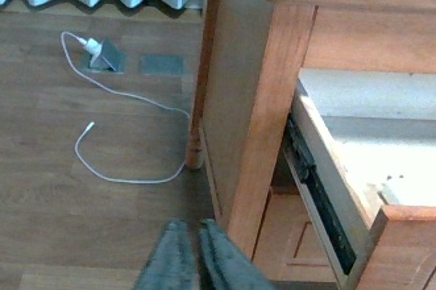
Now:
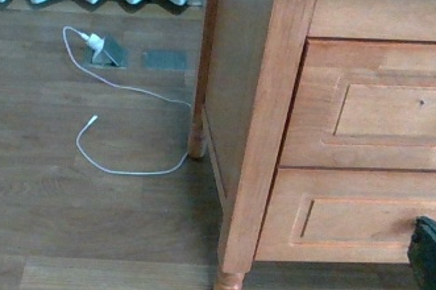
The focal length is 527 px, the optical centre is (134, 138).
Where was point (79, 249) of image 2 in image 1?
[76, 258]
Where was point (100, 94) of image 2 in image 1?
[98, 99]
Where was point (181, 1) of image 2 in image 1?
[178, 5]
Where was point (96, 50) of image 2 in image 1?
[94, 55]
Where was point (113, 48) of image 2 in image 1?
[111, 52]
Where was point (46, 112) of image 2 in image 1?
[44, 119]
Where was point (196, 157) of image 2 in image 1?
[193, 169]
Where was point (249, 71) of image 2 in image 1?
[244, 95]
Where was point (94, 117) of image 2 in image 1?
[91, 124]
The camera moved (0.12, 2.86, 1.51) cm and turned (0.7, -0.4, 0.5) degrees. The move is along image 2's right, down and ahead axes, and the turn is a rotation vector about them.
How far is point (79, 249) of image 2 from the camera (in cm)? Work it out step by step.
Match in image 1: (76, 258)
Lens distortion: small
Corrected for the turn = (76, 258) rotated by (-0.7, 0.4, -0.5) degrees = (81, 265)
Shift in y = 265 - 249 = 16 px
Pixels from centre = 265 - 138 = 127 px
Depth = (focal length · move down - pixels from centre · move ahead) / shift = (527 · 2.86 - 127 · 1.51) / 16 = (1507.22 - 191.77) / 16 = 1315.45 / 16 = 82.2 cm
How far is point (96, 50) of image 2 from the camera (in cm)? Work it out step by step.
Match in image 1: (94, 55)
Lens distortion: small
Corrected for the turn = (94, 55) rotated by (-0.7, 0.4, -0.5) degrees = (97, 62)
Shift in y = 62 - 50 = 12 px
Pixels from centre = 62 - 138 = -76 px
Depth = (focal length · move down - pixels from centre · move ahead) / shift = (527 · 2.86 - (-76) · 1.51) / 12 = (1507.22 - (-114.76)) / 12 = 1621.98 / 12 = 135.2 cm
